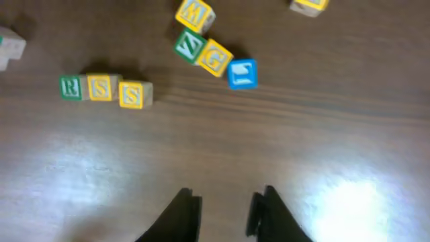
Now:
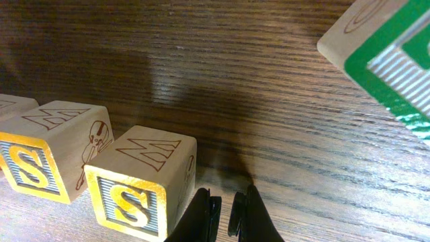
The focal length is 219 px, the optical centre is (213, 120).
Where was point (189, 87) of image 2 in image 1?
[150, 65]
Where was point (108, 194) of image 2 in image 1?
[126, 91]
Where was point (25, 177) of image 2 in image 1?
[97, 93]
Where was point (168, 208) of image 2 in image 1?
[143, 93]
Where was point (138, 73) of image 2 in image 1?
[135, 62]
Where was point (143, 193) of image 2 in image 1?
[137, 88]
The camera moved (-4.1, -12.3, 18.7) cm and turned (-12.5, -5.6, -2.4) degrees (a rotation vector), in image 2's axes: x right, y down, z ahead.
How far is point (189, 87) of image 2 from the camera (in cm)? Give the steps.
In image 1: (150, 65)
Lens distortion: small
Without the rotation = (150, 65) rotated by (12.5, 5.6, 2.4) degrees = (172, 10)
Shift in y = 10 − 87 = -77 px
Pixels from centre = 10 − 120 = -110 px
Depth = (focal length × move down − pixels from centre × move ahead) / shift = (219 × (-12.3) − (-110) × 18.7) / (-77) = (-2693.7 − (-2057)) / (-77) = -636.7 / (-77) = 8.3 cm
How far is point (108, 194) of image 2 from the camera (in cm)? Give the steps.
In image 1: (126, 91)
Lens distortion: small
Without the rotation = (126, 91) rotated by (12.5, 5.6, 2.4) degrees = (148, 39)
Shift in y = 39 − 194 = -155 px
Pixels from centre = 39 − 120 = -81 px
Depth = (focal length × move down − pixels from centre × move ahead) / shift = (219 × (-12.3) − (-81) × 18.7) / (-155) = (-2693.7 − (-1514.7)) / (-155) = -1179 / (-155) = 7.6 cm
